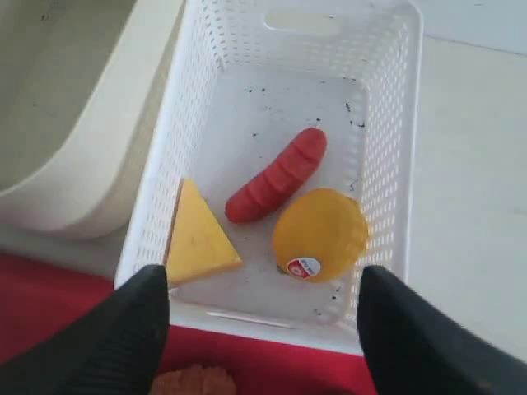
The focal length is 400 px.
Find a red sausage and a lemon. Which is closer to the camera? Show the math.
Red sausage: at (268, 191), depth ~ 28.2 cm
Lemon: at (321, 234), depth ~ 24.5 cm
Compare the depths: 24.5 < 28.2
Answer: lemon
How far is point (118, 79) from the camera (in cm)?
19.5
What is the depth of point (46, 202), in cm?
19.0
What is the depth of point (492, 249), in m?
0.300
